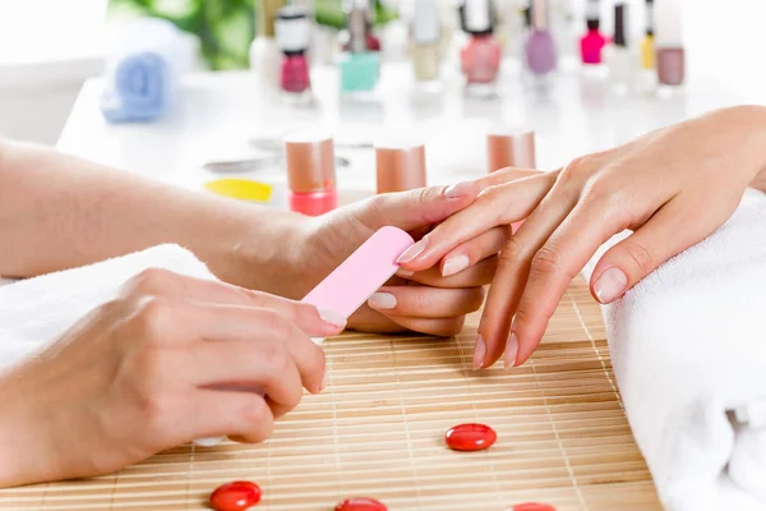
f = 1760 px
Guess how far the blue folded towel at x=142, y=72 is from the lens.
140.1 cm
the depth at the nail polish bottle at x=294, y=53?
145.1 cm
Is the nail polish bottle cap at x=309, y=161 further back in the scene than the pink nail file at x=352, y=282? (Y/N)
Y
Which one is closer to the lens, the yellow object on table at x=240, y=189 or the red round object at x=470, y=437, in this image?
The red round object
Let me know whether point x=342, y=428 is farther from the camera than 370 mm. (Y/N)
Y
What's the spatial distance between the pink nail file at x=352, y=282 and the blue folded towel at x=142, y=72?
57.5 cm
